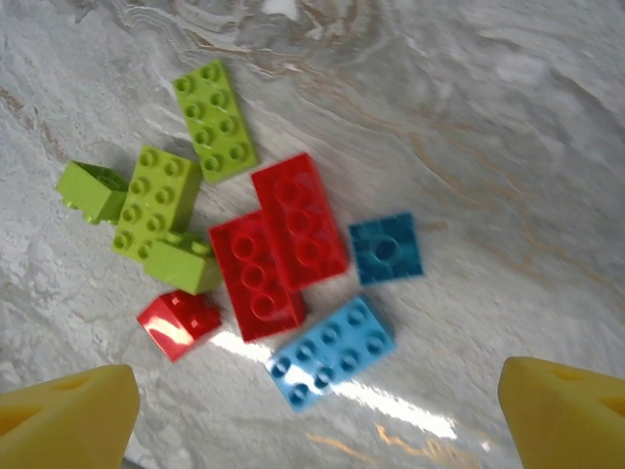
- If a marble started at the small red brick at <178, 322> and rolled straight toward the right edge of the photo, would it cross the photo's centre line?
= yes
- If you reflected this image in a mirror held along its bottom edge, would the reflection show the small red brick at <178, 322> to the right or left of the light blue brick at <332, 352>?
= left
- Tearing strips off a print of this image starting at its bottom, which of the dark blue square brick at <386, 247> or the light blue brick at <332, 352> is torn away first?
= the light blue brick
